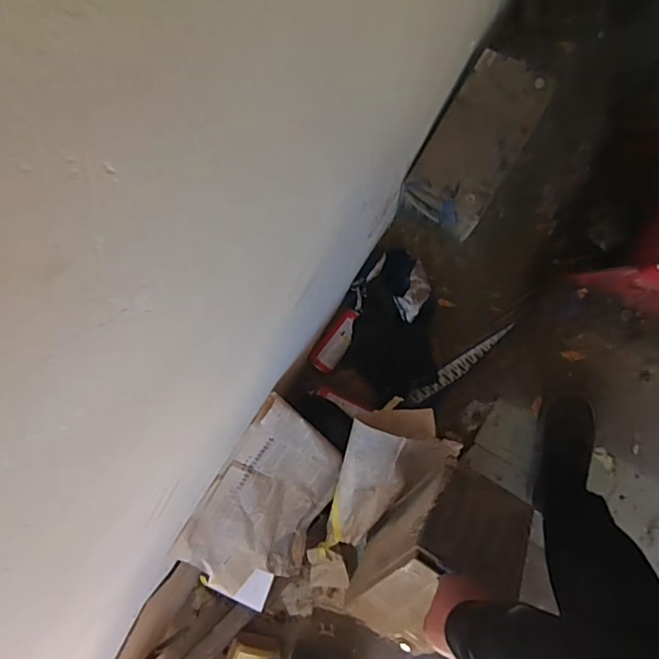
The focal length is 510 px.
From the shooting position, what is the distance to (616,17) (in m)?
1.164

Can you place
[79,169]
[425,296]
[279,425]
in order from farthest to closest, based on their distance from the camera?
1. [425,296]
2. [279,425]
3. [79,169]

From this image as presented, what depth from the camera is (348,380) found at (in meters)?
1.141

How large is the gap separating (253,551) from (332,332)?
1.607 feet

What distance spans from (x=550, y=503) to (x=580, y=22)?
1061 millimetres

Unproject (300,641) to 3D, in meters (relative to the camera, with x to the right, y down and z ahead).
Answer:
(-0.068, 0.707, 1.145)

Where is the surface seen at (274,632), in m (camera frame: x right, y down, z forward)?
(-0.129, 0.694, 1.150)

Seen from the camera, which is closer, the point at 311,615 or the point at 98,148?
the point at 98,148

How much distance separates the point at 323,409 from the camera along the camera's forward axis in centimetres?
111.1

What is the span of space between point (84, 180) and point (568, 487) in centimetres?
114.1

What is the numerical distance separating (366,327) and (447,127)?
440mm

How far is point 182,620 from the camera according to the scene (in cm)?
116.8

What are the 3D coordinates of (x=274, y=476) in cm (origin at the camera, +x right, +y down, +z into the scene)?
(-11.2, 29.1, 99.3)

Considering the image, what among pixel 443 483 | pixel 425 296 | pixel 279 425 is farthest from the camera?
pixel 425 296

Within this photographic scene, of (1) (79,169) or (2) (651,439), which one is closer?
(1) (79,169)

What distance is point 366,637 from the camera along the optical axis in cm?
117.8

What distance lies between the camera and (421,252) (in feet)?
4.004

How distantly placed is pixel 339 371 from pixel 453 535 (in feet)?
1.437

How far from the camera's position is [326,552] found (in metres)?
1.062

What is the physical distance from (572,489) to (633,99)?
2.819 feet

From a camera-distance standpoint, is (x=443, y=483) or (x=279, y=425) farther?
(x=279, y=425)

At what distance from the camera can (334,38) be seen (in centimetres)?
65.9

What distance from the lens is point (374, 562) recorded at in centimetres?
97.0
